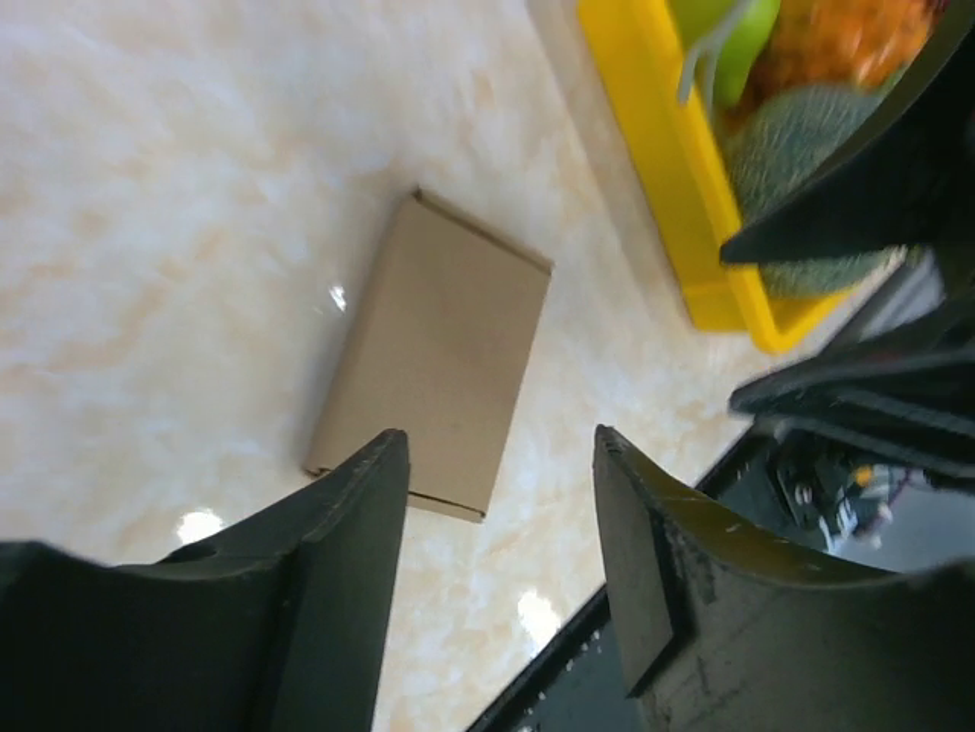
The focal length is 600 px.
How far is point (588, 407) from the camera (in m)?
0.35
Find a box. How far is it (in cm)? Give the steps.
Position in the image: (434, 359)
Opposite edges: (351, 327), (519, 383)
Size in pixels = √((519 - 351)² + (383 - 327)²) = 177 px
True size ≈ 8.4 cm
Distance = focal length × true size / size in pixels = 600 × 8.4 / 177 = 28.5 cm
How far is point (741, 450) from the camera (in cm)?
42.5
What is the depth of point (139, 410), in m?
0.23
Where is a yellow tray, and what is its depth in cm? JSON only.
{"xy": [634, 41], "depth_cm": 32.0}
